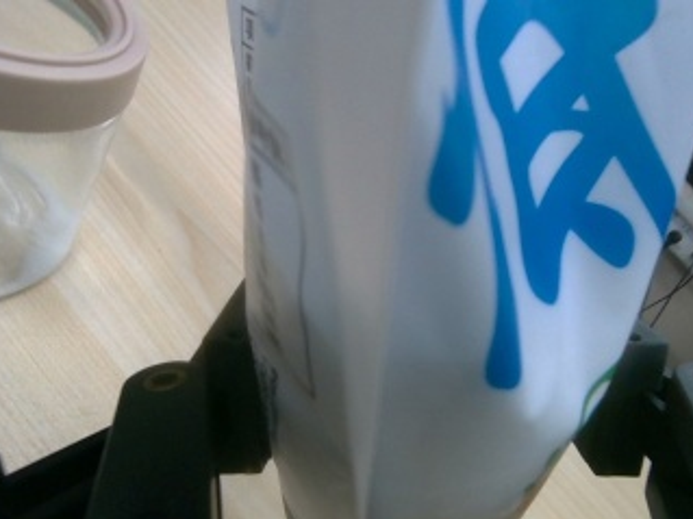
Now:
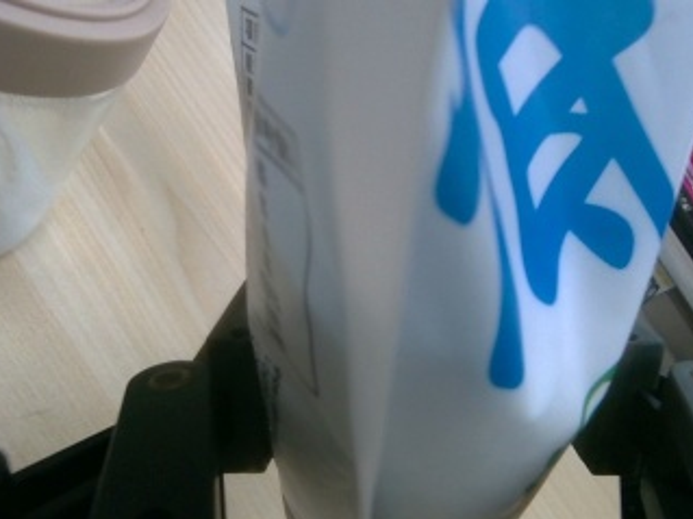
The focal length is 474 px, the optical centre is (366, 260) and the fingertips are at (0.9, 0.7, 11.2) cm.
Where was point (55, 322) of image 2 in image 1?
[89, 334]
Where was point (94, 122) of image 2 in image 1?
[101, 152]
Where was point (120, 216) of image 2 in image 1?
[138, 239]
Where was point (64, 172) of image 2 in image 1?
[82, 201]
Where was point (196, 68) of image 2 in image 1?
[197, 103]
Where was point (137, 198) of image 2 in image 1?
[152, 222]
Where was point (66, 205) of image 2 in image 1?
[90, 233]
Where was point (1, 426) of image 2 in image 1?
[51, 423]
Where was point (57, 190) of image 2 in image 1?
[78, 218]
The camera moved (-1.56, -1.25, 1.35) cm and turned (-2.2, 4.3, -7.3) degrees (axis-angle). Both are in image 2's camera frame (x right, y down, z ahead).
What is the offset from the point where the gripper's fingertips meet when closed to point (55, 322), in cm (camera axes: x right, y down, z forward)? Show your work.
Match in image 1: (89, 334)
Lens distortion: small
Corrected for the turn = (89, 334) rotated by (2.2, -4.3, 7.3) degrees = (34, 279)
Disparity in y = 279 − 322 = -43 px
Pixels from centre = 279 − 260 = 19 px
Depth = (focal length × move down − pixels from centre × move ahead) ÷ disparity = (474 × (-1.25) − 19 × 1.35) ÷ (-43) = (-592.5 − 25.65) ÷ (-43) = -618.15 ÷ (-43) = 14.4 cm
Right of the camera = (x − centre x) × depth ÷ focal length = (55 − 366) × 14.4 ÷ 474 = -9.4 cm
Down from the camera = (y − centre y) × depth ÷ focal length = (322 − 260) × 14.4 ÷ 474 = 1.9 cm
From the fingertips = (right, down, depth) − fingertips = (-9.4, 1.9, 14.4) − (0.9, 0.7, 11.2) = (-10.3, 1.2, 3.2) cm
Would closing now pinch that exact spot? no
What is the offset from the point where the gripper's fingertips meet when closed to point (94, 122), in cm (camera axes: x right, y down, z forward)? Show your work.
Match in image 1: (101, 152)
Lens distortion: small
Corrected for the turn = (101, 152) rotated by (2.2, -4.3, 7.3) degrees = (67, 90)
Disparity in y = 90 − 122 = -32 px
Pixels from centre = 90 − 260 = -170 px
Depth = (focal length × move down − pixels from centre × move ahead) ÷ disparity = (474 × (-1.25) − (-170) × 1.35) ÷ (-32) = (-592.5 − (-229.5)) ÷ (-32) = -363 ÷ (-32) = 11.3 cm
Right of the camera = (x − centre x) × depth ÷ focal length = (94 − 366) × 11.3 ÷ 474 = -6.5 cm
Down from the camera = (y − centre y) × depth ÷ focal length = (122 − 260) × 11.3 ÷ 474 = -3.3 cm
From the fingertips = (right, down, depth) − fingertips = (-6.5, -3.3, 11.3) − (0.9, 0.7, 11.2) = (-7.4, -4.0, 0.1) cm
Would closing now pinch that exact spot? no
